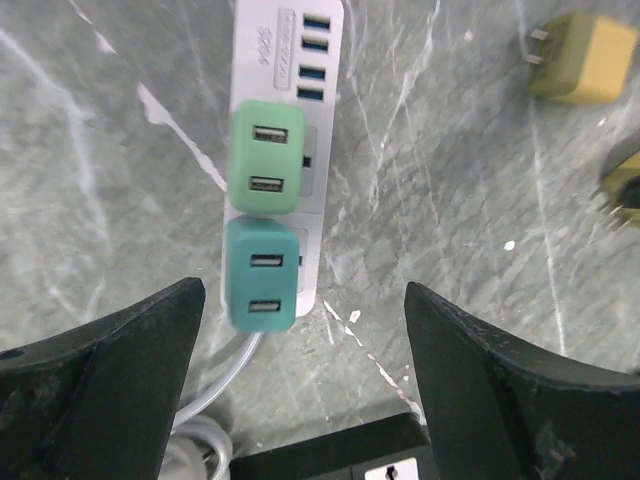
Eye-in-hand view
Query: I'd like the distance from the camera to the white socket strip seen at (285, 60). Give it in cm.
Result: 18 centimetres
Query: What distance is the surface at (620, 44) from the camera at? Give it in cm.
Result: 21 centimetres
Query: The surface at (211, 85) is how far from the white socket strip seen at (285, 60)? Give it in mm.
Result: 48 millimetres
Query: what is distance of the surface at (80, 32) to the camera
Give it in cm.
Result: 19 centimetres
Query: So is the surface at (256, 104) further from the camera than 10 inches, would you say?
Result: No
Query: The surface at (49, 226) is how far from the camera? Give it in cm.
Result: 20 centimetres
